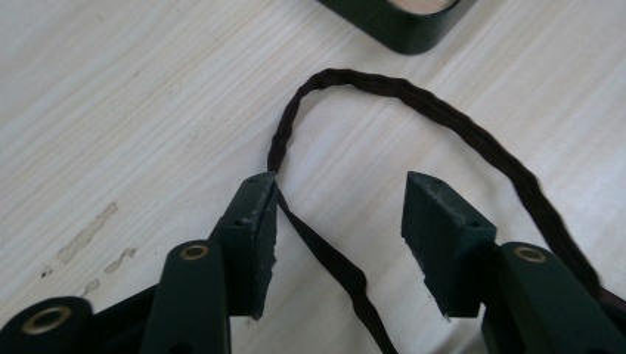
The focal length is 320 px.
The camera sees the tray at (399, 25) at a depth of 0.159 metres.
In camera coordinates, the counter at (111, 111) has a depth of 0.182 metres.
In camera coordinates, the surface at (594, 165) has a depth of 0.153 metres.
